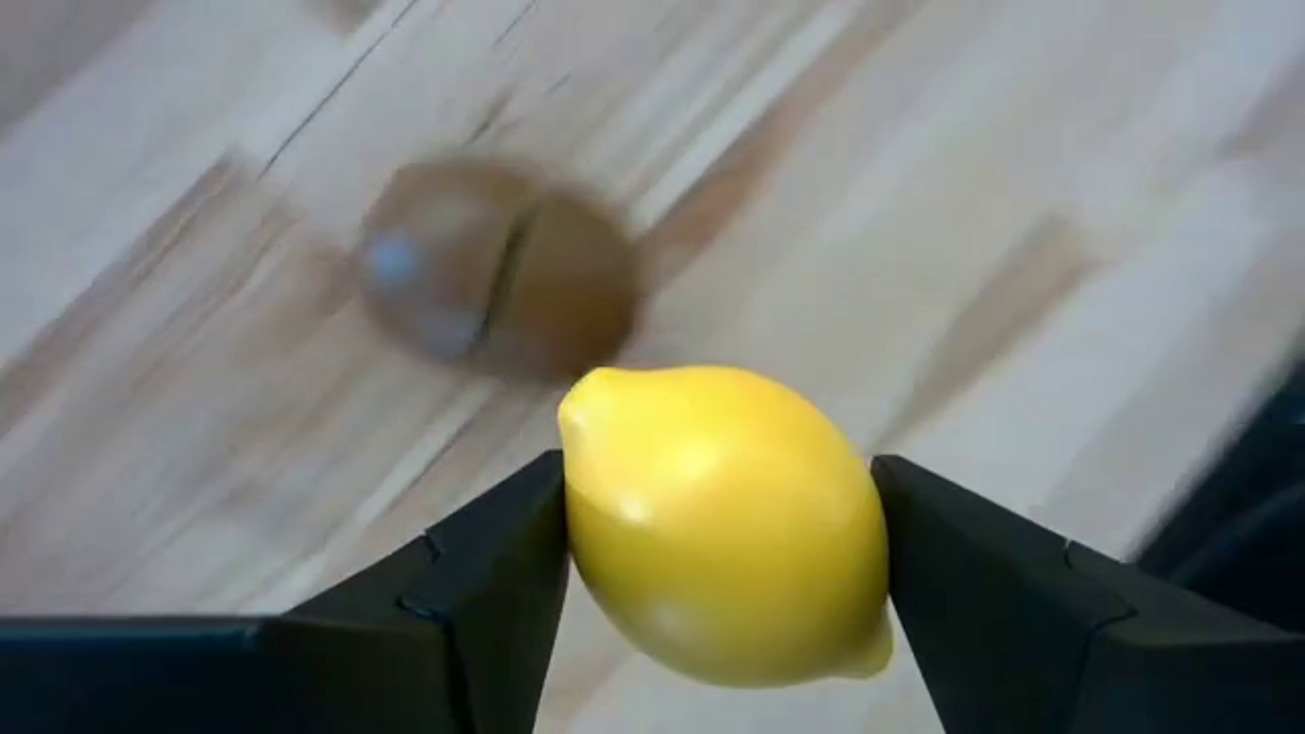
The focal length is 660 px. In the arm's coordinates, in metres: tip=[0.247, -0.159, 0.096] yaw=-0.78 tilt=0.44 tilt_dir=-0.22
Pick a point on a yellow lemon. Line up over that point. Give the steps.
Yellow lemon: pixel (726, 518)
Where the gripper would land: (717, 488)
Gap right in the picture ≈ -0.011 m
Gap up in the picture ≈ 0.004 m
Picture right, in the arm's axes = (cos(yaw), sin(yaw)) = (cos(-0.78), sin(-0.78)) = (0.711, -0.703)
Picture up, in the arm's axes = (-sin(yaw), cos(yaw)) = (0.703, 0.711)
Move = gap right · picture right + gap up · picture up = -0.011 · (0.711, -0.703) + 0.004 · (0.703, 0.711) = (-0.005, 0.011) m
Target = tip + move = (0.247, -0.159) + (-0.005, 0.011) = (0.242, -0.148) m
Distance to move = √((-0.005)² + 0.011²) = 0.012 m
Lined up before the move (within 0.02 m)? 0.012 < 0.02, so yes
